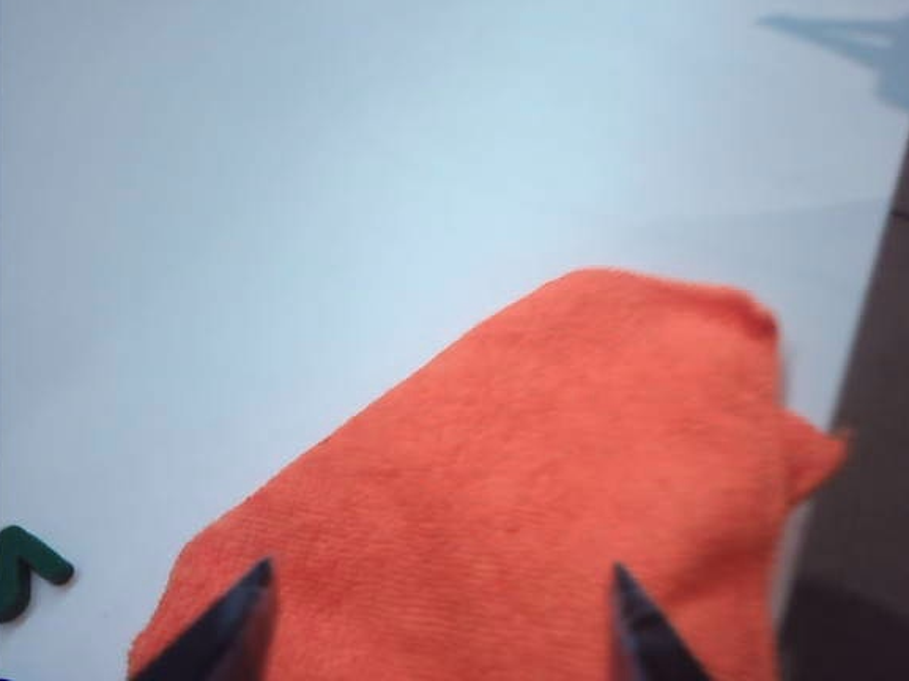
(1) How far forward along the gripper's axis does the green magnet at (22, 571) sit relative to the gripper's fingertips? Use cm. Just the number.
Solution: 6.5
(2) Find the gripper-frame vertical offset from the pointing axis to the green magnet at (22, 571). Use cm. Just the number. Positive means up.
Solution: -7.4
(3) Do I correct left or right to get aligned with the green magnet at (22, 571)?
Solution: left
